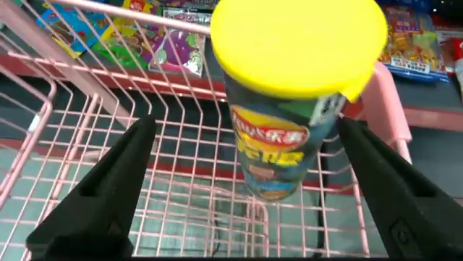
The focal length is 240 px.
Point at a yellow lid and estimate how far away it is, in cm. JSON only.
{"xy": [298, 48], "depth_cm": 9.5}
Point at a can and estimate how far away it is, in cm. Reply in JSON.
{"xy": [293, 79], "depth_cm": 9.0}
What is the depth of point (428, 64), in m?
0.46
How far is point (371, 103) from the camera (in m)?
0.21
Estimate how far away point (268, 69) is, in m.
0.09
